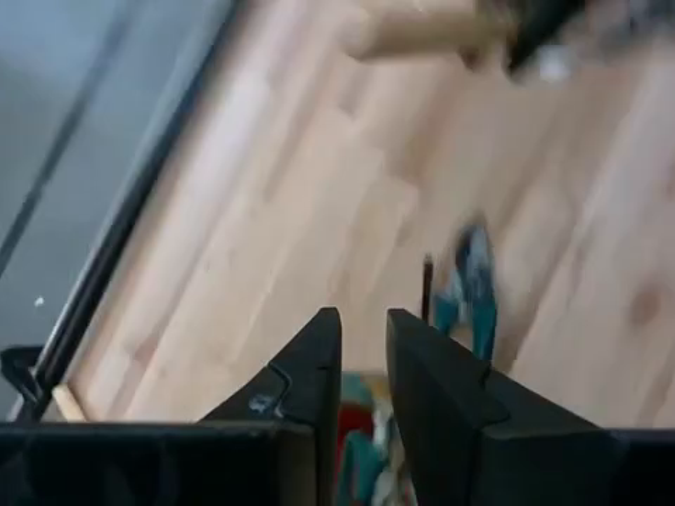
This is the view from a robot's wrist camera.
The spot at pixel x=47, y=234 further away than the spot at pixel x=438, y=159? yes
The spot at pixel x=183, y=194 further away than the spot at pixel x=644, y=135? yes
The spot at pixel x=630, y=167 further away than the spot at pixel x=162, y=62? no
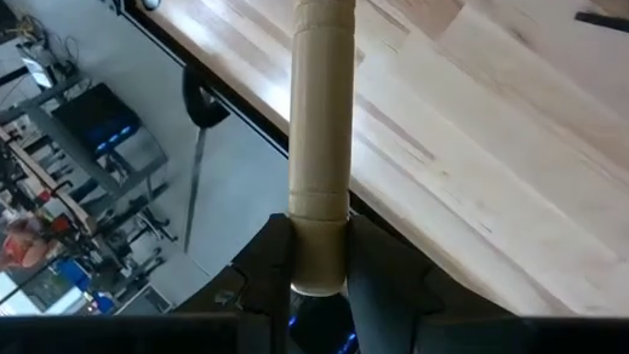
The spot at pixel x=502, y=93 further away than the spot at pixel x=223, y=296? yes
The spot at pixel x=370, y=120 further away than the spot at pixel x=182, y=24? no
The spot at pixel x=529, y=74 further away than the spot at pixel x=125, y=76? no
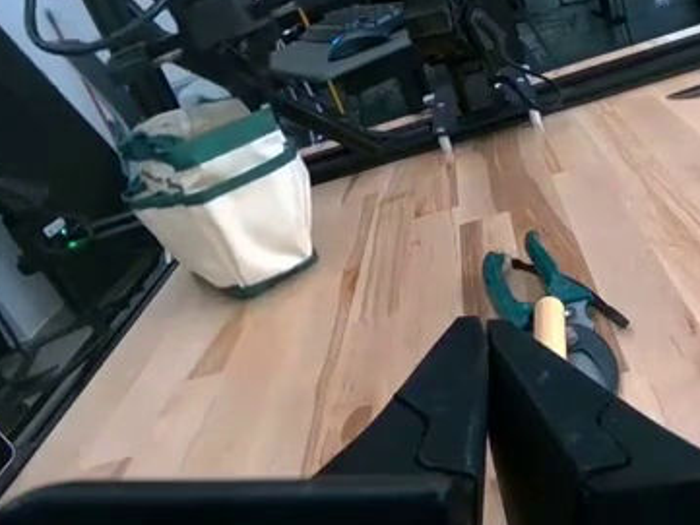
The spot at pixel x=359, y=88 further away than the spot at pixel x=642, y=252? yes
The spot at pixel x=369, y=64 further away than the spot at pixel x=510, y=314? yes
The spot at pixel x=125, y=326 further away than the spot at pixel x=84, y=233? no
